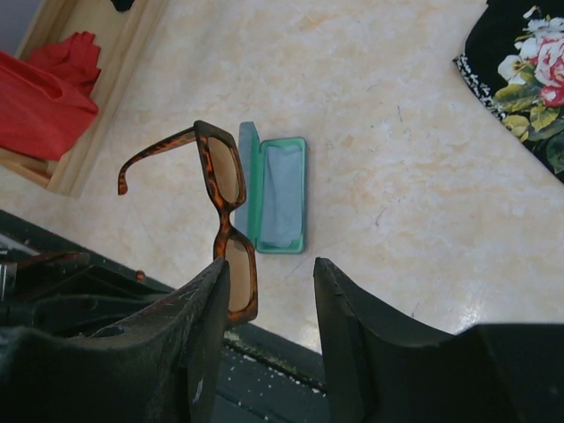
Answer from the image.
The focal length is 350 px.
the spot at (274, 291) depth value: 47cm
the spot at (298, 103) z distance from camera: 51cm
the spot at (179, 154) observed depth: 56cm
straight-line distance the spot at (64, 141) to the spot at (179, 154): 18cm
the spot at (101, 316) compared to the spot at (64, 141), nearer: The spot at (101, 316)
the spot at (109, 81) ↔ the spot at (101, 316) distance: 50cm
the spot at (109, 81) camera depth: 59cm
